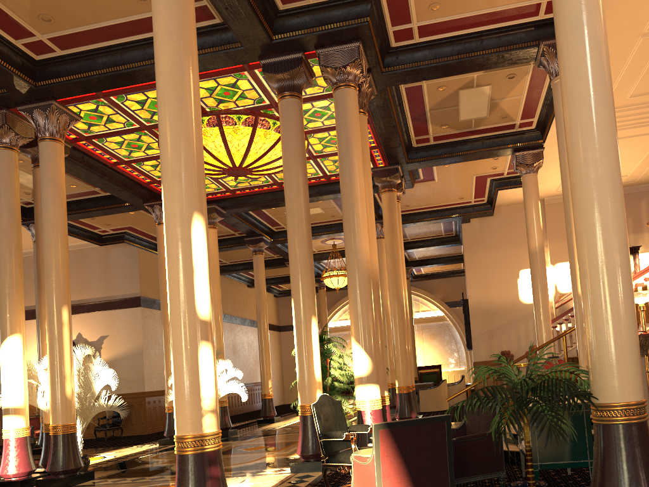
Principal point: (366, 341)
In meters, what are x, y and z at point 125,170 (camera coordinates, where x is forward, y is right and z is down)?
(12.08, -5.36, -3.76)

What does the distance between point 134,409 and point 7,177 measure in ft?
32.3

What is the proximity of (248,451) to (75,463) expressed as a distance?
302 cm

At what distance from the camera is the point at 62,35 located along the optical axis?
7473 mm

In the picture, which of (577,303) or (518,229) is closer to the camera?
(577,303)

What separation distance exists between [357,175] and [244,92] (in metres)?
3.12

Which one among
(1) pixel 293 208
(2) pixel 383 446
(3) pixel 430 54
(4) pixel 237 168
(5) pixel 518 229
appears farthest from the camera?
(5) pixel 518 229

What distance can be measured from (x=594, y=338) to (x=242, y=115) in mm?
8191

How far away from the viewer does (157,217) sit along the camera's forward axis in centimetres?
1344

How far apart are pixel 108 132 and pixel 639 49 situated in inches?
375

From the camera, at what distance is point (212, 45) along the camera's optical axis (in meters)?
7.64

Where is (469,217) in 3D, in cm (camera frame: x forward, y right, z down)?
(1746, 316, -392)

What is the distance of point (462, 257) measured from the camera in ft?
81.0

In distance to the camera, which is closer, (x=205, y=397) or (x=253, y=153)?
(x=205, y=397)

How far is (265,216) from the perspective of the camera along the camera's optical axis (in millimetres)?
16422

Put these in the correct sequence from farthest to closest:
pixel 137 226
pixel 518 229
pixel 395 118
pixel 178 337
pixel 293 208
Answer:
1. pixel 518 229
2. pixel 137 226
3. pixel 395 118
4. pixel 293 208
5. pixel 178 337

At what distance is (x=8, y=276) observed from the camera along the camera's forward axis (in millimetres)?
8616

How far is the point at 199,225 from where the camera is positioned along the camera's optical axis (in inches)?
176

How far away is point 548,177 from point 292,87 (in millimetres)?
9857

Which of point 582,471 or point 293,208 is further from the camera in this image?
point 293,208

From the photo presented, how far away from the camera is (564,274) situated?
17.3m

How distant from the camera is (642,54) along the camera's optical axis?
947 cm

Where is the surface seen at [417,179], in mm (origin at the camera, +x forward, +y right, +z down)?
(14327, 1243, -4209)
